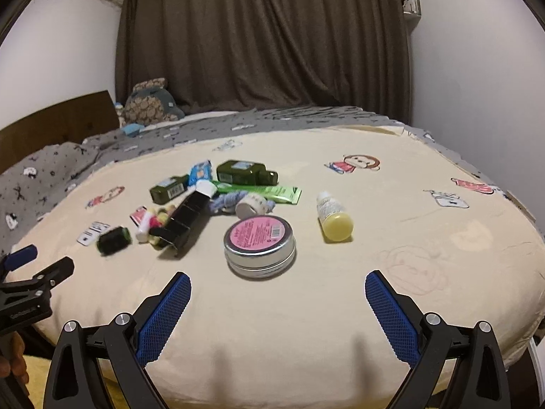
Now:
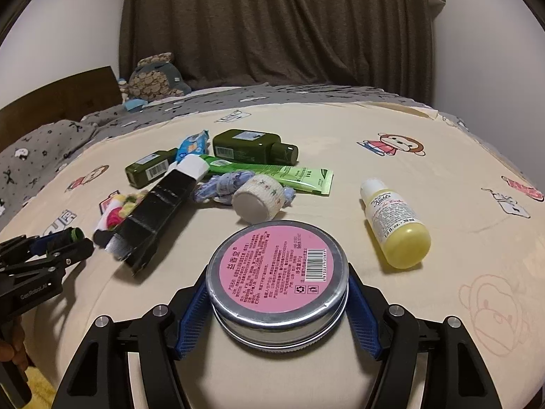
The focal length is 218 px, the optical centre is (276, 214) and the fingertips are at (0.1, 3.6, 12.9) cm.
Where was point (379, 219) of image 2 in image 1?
[321, 213]
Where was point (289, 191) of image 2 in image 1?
[271, 202]
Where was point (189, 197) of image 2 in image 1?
[206, 209]
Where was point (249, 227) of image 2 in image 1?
[243, 219]
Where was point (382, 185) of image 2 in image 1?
[328, 194]
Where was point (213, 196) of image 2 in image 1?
[222, 207]
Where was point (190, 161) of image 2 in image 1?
[204, 184]
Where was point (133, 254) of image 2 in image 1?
[177, 241]
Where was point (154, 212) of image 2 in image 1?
[187, 217]
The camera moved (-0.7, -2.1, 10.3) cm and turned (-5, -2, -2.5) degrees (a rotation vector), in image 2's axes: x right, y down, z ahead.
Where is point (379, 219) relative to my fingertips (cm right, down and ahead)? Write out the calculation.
Same point in image 1: (321, 213)
Lens distortion: too large to triangulate
Estimated depth ≈ 12.5 cm
Right of the camera ≈ 6.4 cm
Down from the camera ≈ 0.3 cm
Offset = (right, down, depth) - fingertips = (6.4, 0.3, 12.5) - (0.1, 3.6, 12.9) = (6.3, -3.3, -0.4) cm
Would closing now pinch that exact spot? no
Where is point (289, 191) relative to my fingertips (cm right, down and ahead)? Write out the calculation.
Same point in image 1: (271, 202)
Lens distortion: small
Corrected for the turn = (271, 202) rotated by (5, 2, 2.5) degrees = (280, 183)
Parallax in x = 280 - 289 = -9 px, too small to triangulate
Estimated depth ≈ 18.4 cm
Right of the camera = (x - centre x) * depth / focal length = (289 - 276) * 18.4 / 218 = 1.1 cm
Down from the camera = (y - centre y) * depth / focal length = (191 - 214) * 18.4 / 218 = -1.9 cm
Offset = (right, down, depth) - fingertips = (1.1, -1.9, 18.4) - (0.1, 3.6, 12.9) = (1.0, -5.5, 5.5) cm
Would closing now pinch that exact spot? no
